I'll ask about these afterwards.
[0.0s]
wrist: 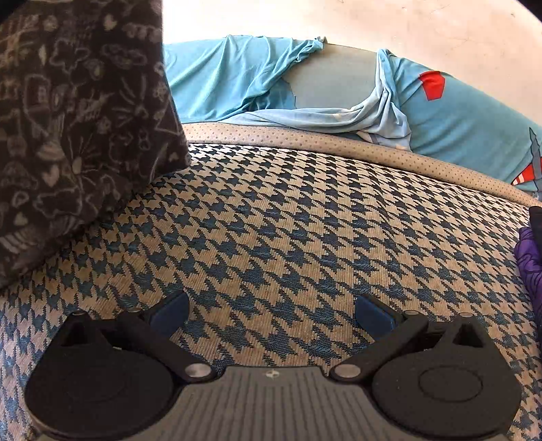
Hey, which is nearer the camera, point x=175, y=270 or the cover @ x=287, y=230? point x=175, y=270
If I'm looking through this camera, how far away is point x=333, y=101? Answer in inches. around 13.3 in
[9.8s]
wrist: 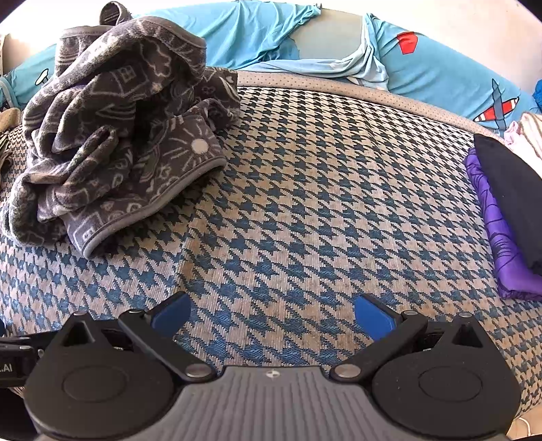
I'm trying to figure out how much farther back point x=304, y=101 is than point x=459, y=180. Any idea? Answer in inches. around 3.5 in
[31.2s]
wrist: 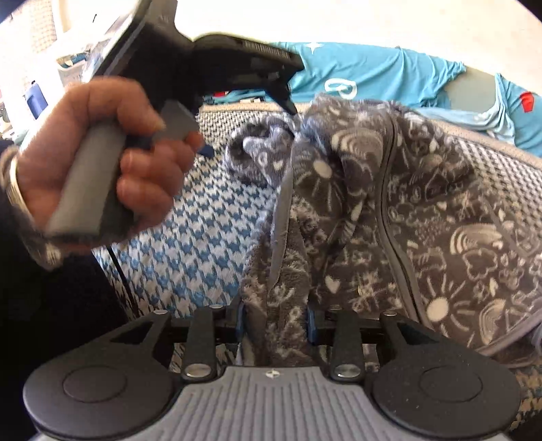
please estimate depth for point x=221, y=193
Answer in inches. around 13.2 in
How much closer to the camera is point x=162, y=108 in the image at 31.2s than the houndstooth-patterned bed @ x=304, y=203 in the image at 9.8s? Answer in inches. 4.1 in
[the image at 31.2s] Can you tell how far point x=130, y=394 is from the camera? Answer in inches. around 1.6 in
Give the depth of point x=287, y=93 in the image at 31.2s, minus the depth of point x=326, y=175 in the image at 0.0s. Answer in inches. -3.2 in
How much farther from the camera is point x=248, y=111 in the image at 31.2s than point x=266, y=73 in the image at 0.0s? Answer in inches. 10.3 in
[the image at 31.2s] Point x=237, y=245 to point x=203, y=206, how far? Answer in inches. around 3.5 in
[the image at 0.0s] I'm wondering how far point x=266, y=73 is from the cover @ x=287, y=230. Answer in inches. around 10.1 in
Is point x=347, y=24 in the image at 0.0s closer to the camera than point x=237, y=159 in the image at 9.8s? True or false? false
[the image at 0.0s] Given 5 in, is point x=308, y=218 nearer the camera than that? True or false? false
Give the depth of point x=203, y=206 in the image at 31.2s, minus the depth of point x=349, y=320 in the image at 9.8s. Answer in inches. 5.8 in
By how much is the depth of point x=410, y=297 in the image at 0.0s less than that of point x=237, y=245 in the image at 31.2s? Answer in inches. 4.2 in
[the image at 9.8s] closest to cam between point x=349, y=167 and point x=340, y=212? point x=340, y=212
